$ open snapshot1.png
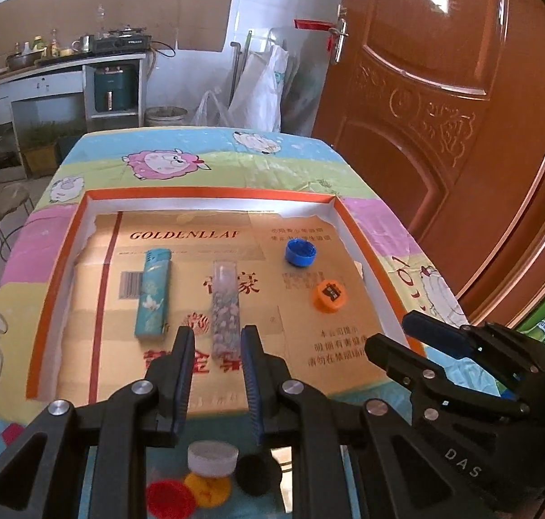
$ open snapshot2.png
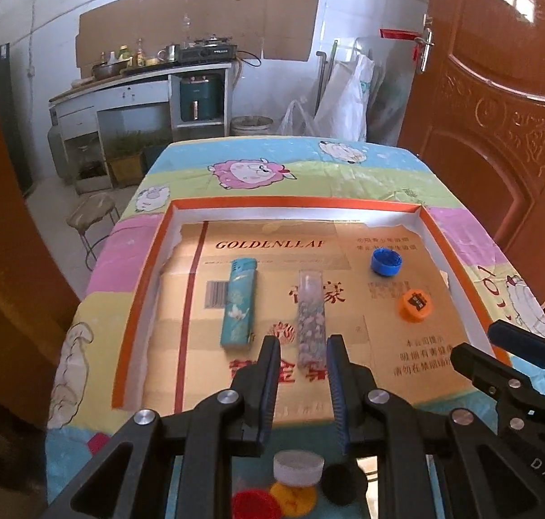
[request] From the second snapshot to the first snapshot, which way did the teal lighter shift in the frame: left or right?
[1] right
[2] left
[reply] 2
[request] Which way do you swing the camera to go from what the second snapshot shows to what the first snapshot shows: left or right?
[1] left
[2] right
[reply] 2
